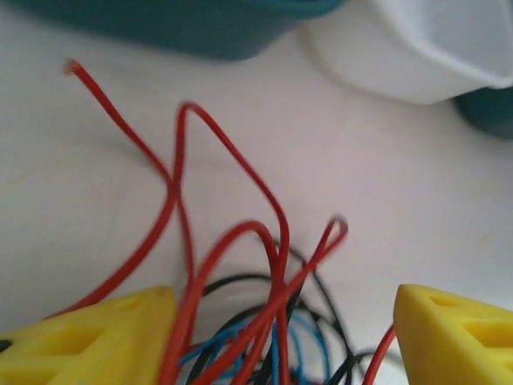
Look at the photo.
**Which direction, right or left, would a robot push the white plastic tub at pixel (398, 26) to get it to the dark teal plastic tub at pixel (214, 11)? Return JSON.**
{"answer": "left"}

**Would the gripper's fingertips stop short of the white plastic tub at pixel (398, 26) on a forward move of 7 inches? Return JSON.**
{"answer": false}

